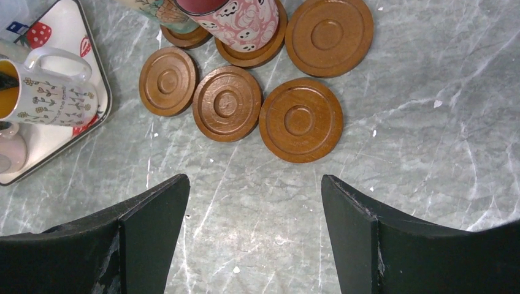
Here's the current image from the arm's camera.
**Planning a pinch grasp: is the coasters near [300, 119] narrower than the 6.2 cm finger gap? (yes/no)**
no

